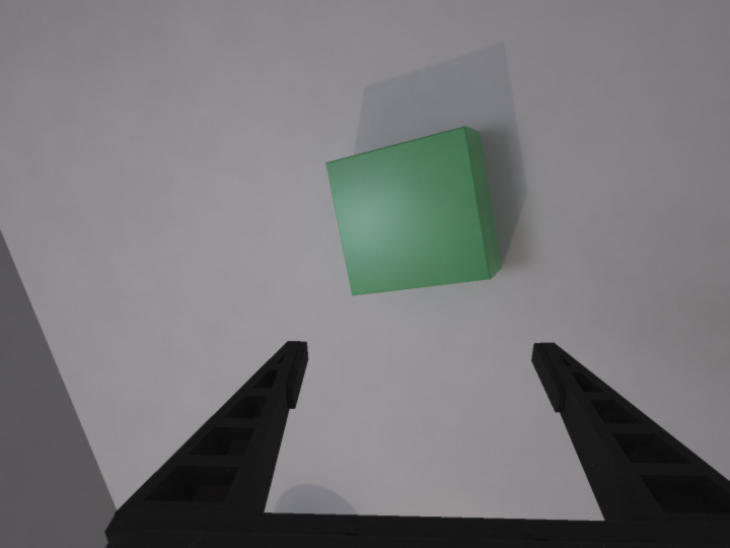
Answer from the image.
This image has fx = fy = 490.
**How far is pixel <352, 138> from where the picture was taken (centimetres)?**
about 31.1 centimetres

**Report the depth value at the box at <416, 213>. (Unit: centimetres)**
about 26.5 centimetres

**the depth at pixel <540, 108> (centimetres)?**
about 26.2 centimetres

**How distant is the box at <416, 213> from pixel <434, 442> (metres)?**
about 0.159 metres

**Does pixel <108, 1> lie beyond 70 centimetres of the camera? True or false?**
false

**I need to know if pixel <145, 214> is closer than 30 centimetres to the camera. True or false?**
false

